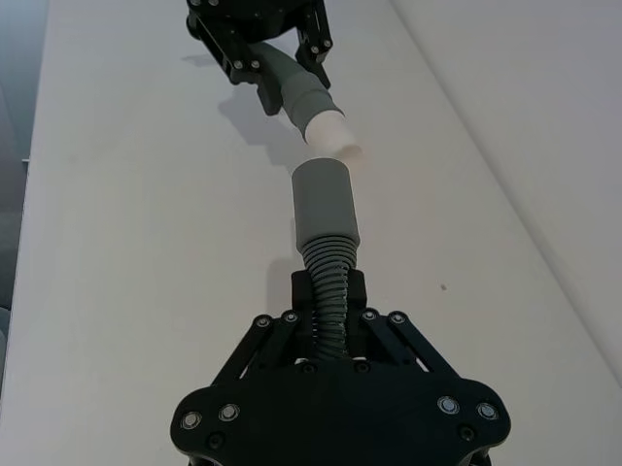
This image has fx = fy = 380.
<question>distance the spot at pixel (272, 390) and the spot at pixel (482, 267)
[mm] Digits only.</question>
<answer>296</answer>
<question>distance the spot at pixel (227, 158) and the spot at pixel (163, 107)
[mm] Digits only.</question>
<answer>82</answer>
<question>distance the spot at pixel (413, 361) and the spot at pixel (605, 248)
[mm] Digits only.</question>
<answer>340</answer>
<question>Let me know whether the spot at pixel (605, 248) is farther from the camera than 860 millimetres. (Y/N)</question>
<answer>N</answer>
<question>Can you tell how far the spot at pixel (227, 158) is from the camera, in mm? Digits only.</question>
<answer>342</answer>
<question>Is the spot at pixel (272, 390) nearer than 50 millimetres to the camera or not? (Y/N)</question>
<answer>N</answer>
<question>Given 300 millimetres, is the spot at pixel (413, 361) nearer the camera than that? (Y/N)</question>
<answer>Y</answer>
